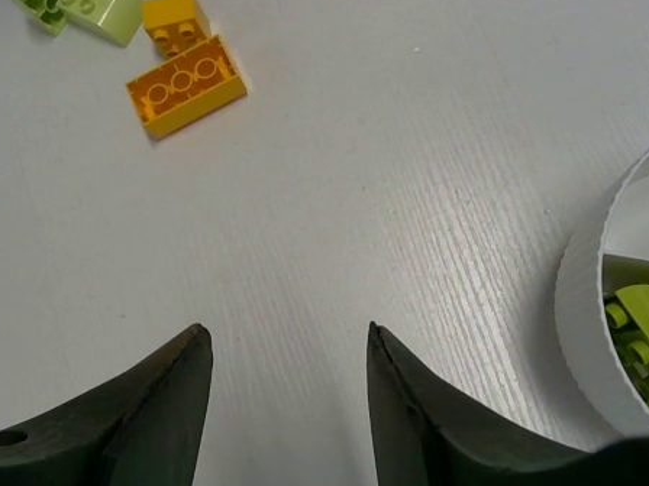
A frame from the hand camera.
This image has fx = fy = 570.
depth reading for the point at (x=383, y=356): 11.9 cm.
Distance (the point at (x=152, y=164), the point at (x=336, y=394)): 17.9 cm.
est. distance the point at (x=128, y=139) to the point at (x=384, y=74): 16.3 cm.
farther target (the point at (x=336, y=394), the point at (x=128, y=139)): The point at (x=128, y=139).
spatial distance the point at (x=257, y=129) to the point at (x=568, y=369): 22.0 cm.
